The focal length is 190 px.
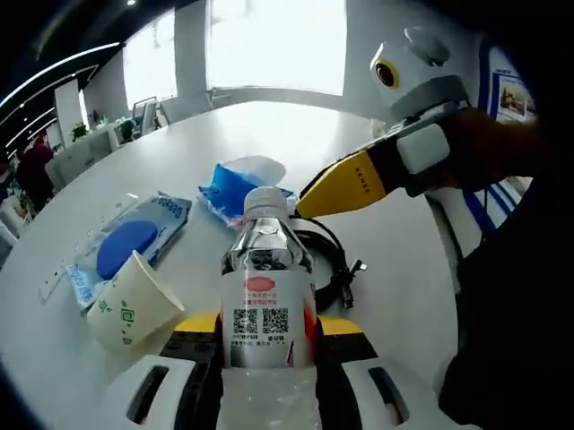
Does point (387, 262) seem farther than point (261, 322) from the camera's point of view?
Yes

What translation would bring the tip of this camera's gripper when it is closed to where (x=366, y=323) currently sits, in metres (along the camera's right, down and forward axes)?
(0.096, 0.051, 0.042)

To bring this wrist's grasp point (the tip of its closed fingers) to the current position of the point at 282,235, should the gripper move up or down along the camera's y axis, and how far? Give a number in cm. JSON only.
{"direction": "up", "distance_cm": 4.6}

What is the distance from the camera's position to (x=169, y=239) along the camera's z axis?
0.227 m

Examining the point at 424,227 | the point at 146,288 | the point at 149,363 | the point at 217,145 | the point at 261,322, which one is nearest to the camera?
the point at 149,363

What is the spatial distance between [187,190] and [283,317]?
32.6cm

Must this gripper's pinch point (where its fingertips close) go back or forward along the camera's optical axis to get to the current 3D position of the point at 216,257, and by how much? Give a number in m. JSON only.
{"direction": "forward", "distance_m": 0.098}

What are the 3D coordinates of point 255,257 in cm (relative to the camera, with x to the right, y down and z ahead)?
(-1.1, 1.5, 9.5)

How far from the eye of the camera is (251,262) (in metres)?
0.093

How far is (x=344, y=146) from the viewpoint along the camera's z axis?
0.500 meters

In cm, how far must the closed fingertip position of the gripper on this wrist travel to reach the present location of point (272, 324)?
4.7

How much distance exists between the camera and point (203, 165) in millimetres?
408

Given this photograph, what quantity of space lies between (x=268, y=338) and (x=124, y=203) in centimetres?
41.9

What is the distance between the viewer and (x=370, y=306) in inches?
7.08

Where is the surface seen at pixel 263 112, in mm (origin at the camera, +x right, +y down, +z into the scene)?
(-74, -604, 871)

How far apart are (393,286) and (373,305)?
41 millimetres

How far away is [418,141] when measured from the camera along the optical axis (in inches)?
2.81

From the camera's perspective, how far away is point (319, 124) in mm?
679

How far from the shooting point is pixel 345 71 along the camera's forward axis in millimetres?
1238

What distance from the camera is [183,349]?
2.56 inches

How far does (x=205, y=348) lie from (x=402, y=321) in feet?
0.668

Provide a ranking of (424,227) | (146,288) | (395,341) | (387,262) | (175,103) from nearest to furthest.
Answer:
(146,288) < (395,341) < (387,262) < (424,227) < (175,103)

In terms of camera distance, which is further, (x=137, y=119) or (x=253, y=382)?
(x=137, y=119)

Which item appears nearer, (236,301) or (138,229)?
(236,301)

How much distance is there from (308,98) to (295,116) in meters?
1.374

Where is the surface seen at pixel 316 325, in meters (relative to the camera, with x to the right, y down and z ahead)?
(0.020, 0.051, 0.089)
